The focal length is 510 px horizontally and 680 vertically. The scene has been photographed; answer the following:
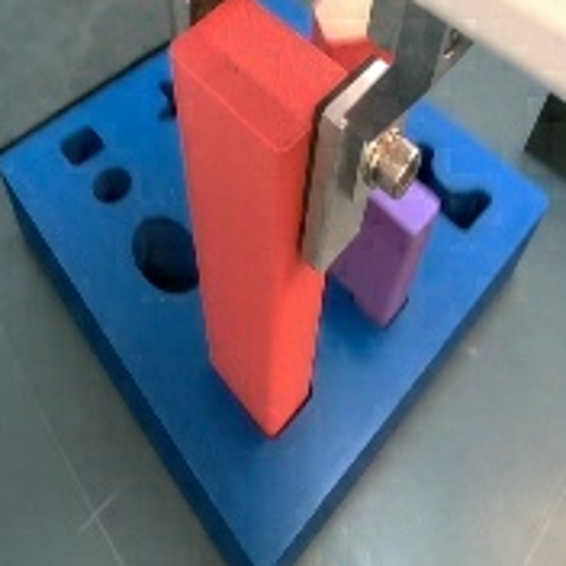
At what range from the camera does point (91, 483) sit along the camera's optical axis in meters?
0.25

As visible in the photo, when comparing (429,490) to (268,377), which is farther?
(429,490)

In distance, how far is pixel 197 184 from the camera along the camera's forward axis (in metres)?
0.14

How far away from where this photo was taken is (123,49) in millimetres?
397

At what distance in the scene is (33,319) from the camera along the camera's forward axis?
11.38 inches

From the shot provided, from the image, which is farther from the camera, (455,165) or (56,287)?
(455,165)

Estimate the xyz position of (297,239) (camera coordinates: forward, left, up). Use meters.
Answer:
(0.134, -0.004, 0.009)

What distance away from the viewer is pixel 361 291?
24.5 cm

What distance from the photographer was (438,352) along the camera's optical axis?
0.824ft

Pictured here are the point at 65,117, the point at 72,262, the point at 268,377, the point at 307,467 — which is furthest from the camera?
the point at 65,117

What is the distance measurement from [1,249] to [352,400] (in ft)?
0.77

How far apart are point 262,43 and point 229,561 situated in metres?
0.17

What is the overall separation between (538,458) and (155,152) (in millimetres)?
247

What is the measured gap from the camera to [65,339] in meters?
0.28

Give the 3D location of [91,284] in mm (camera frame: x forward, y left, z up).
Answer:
(241, 94, -1)

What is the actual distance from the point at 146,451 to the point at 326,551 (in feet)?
0.32

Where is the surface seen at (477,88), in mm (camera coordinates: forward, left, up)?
(430, -159, 121)

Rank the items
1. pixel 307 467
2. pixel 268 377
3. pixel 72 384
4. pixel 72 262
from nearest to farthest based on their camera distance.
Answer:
pixel 268 377
pixel 307 467
pixel 72 262
pixel 72 384

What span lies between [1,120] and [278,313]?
297 millimetres

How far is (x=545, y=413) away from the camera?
29.4 cm

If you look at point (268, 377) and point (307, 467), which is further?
point (307, 467)

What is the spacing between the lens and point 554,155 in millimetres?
384

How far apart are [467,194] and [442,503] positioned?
0.441ft
